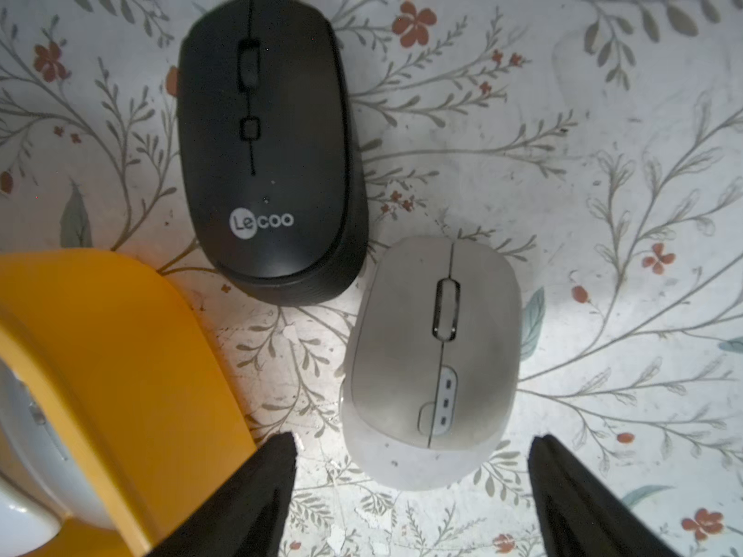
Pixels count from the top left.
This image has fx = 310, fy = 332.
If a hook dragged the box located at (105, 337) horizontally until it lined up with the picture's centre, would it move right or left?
Right
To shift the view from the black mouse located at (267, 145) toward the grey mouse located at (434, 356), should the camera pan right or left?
Right
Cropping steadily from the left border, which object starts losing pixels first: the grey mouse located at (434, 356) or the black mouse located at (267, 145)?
The black mouse
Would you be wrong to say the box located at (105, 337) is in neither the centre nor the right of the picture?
No
